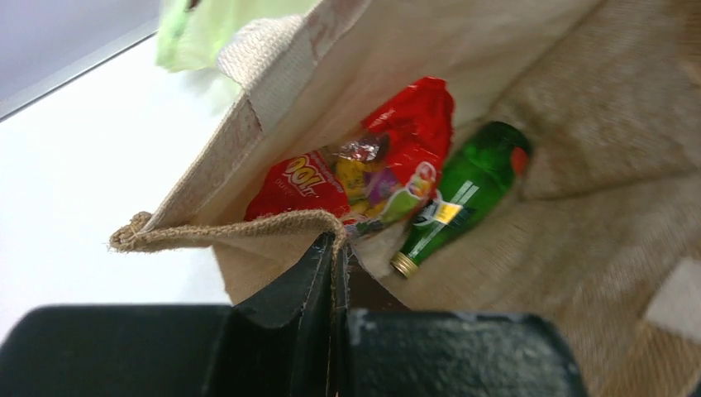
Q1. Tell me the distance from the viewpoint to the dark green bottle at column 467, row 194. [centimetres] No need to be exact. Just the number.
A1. 36

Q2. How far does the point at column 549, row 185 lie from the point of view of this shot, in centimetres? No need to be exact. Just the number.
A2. 37

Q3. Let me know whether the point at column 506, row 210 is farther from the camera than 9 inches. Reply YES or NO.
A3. YES

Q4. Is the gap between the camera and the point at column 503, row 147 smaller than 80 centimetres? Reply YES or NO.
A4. YES

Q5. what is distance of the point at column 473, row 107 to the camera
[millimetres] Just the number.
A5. 374

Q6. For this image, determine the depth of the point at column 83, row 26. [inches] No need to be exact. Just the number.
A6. 18

